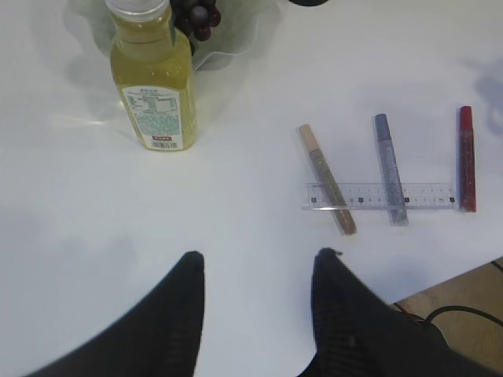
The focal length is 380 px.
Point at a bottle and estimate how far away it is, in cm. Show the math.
Position in the image: (151, 60)
Edge pixels: (113, 77), (192, 71)
Size in pixels = √((192 - 113)² + (77 - 71)²) = 79 px
Actual size ≈ 5.9 cm
Depth = focal length × actual size / size in pixels = 380 × 5.9 / 79 = 28.4 cm
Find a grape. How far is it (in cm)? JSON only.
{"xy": [203, 33], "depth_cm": 41.6}
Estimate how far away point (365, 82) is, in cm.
47.0
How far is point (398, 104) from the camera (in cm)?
46.4
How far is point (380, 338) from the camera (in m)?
0.073
